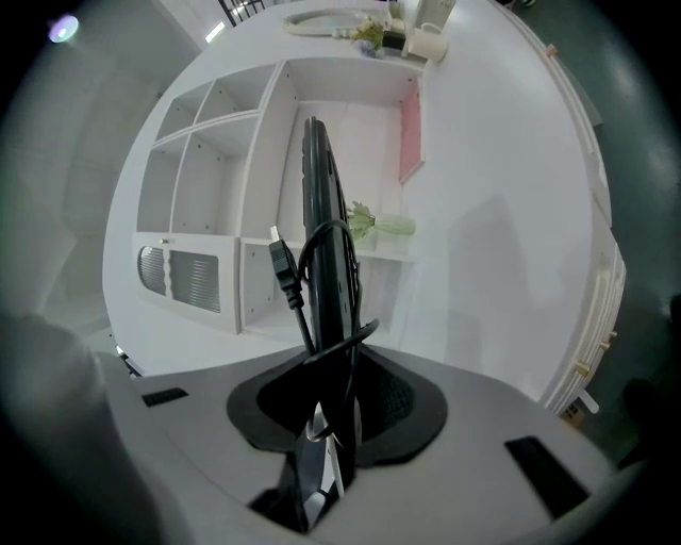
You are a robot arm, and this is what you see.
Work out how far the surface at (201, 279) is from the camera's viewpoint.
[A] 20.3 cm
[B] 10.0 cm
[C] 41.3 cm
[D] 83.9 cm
C

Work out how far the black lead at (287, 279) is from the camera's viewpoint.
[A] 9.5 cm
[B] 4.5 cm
A

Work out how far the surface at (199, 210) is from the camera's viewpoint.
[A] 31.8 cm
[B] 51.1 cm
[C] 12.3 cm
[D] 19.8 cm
B

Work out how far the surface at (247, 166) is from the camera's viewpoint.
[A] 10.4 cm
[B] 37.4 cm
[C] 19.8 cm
B

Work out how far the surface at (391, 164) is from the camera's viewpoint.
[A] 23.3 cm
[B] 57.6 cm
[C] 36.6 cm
B

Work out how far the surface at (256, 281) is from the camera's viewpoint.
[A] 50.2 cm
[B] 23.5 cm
A

